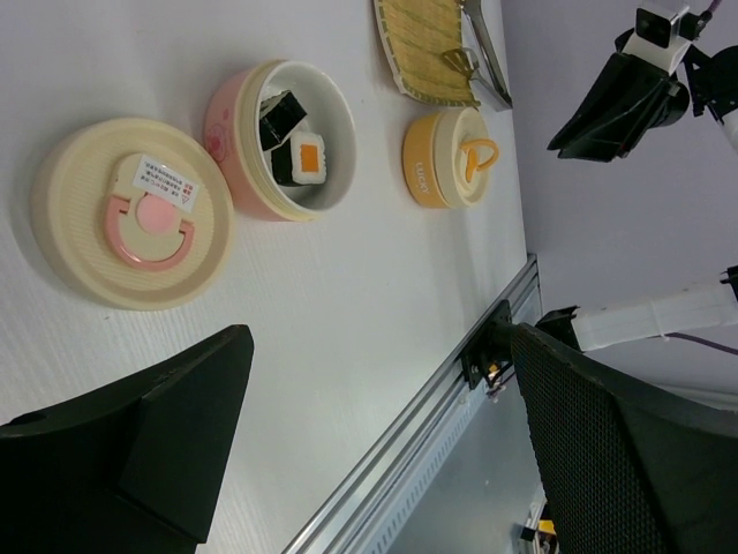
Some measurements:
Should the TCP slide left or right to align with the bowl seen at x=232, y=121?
It's left for the bowl seen at x=232, y=121.
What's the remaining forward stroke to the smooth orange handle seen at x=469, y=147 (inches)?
That'd be 14.8 inches.
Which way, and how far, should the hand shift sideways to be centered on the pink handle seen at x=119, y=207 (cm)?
About 14.8 centimetres to the left, I think.
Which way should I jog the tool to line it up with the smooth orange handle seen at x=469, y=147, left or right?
Should be right.
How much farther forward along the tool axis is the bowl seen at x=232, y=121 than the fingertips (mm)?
181 millimetres ahead.
